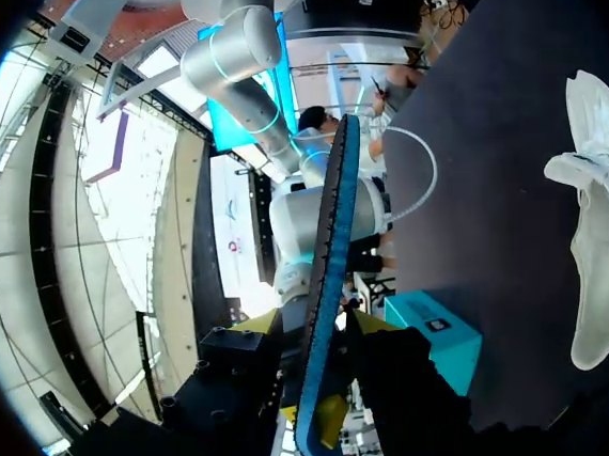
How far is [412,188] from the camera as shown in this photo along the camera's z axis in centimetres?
69.9

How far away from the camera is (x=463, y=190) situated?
0.411 m

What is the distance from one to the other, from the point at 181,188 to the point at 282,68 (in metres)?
5.096

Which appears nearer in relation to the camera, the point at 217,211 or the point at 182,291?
the point at 182,291

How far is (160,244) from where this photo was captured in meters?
4.847

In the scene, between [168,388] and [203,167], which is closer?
[168,388]

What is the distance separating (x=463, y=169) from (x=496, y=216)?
14.0 cm

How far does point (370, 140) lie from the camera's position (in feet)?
4.318

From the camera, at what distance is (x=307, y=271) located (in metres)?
0.302

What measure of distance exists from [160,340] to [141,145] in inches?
181.85

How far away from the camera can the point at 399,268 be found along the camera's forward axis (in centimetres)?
93.4

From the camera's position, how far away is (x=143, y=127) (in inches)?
146.99

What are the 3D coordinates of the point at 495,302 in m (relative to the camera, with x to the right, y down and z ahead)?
(0.368, 0.149, 0.305)

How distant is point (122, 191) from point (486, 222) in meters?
5.334

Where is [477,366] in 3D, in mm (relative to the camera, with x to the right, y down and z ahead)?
(386, 321, 326)

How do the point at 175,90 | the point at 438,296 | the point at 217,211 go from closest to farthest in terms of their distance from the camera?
the point at 438,296 < the point at 175,90 < the point at 217,211

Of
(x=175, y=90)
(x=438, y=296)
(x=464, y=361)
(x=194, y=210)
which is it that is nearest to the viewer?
(x=464, y=361)

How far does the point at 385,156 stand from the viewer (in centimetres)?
94.9

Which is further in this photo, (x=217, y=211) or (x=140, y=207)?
(x=217, y=211)

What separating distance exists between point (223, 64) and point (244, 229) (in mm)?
6611

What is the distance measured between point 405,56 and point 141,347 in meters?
6.777

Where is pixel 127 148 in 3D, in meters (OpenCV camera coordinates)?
(-3.737, -1.620, 3.447)

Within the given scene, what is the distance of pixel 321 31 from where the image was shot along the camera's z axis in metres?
1.222
